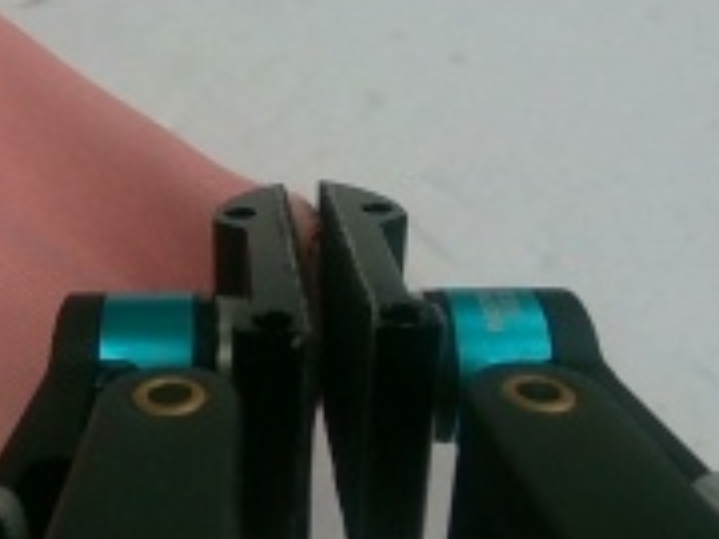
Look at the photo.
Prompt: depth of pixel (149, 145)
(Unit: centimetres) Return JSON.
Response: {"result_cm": 15.1}

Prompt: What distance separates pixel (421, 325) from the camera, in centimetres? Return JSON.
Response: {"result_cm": 8.1}

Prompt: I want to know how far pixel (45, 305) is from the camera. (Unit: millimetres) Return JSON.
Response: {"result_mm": 113}

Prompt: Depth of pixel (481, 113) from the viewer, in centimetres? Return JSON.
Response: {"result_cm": 17.4}

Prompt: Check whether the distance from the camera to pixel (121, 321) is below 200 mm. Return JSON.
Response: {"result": true}

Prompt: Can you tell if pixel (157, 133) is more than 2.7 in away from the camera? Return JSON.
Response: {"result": true}

